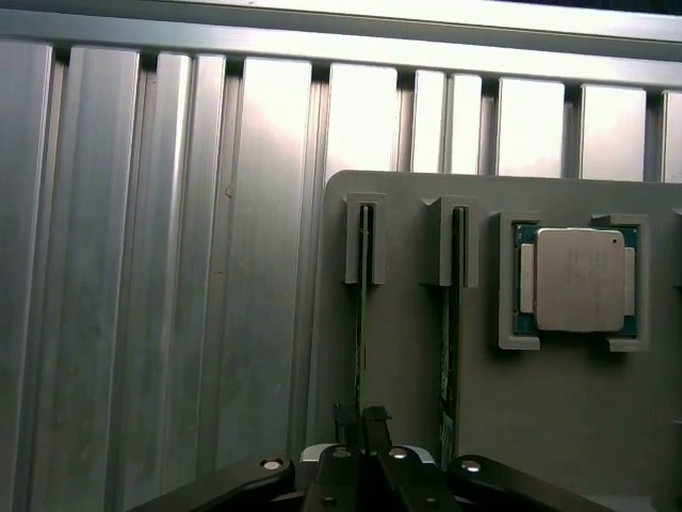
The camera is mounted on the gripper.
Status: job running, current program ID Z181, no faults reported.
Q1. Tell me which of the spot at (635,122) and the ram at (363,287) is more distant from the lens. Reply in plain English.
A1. Checking the spot at (635,122) against the ram at (363,287), the farther from the camera turns out to be the spot at (635,122).

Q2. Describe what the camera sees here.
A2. A grey plastic holder rests on a ribbed, silver metal surface. It holds two thin green circuit boards standing on edge and a square computer chip with a metal lid. A black gripper reaches in from the bottom of the view.

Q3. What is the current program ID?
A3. Z181

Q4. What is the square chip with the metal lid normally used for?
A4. It is a processor that carries out a computer's calculations and instructions.

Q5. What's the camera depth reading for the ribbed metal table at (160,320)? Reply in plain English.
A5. From the lens, the ribbed metal table at (160,320) is about 188 mm away.

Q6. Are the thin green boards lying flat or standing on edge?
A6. Standing on edge

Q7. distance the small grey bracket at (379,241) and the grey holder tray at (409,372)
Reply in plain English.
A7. The distance separating the small grey bracket at (379,241) and the grey holder tray at (409,372) is roughly 59 mm.

